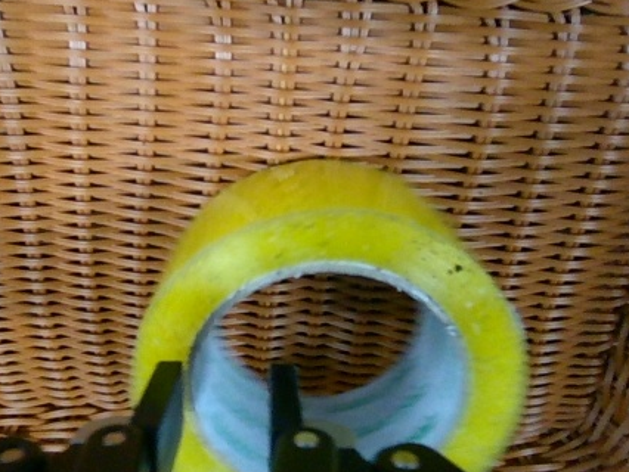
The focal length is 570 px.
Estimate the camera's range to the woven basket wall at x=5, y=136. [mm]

184

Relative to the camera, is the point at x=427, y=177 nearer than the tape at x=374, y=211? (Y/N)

N

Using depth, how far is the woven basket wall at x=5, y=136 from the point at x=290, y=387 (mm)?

128

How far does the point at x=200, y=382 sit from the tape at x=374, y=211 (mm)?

84

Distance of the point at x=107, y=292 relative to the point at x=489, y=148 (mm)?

149

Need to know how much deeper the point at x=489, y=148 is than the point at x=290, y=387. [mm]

51

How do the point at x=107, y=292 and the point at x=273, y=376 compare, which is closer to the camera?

point at x=273, y=376

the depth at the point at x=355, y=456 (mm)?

127

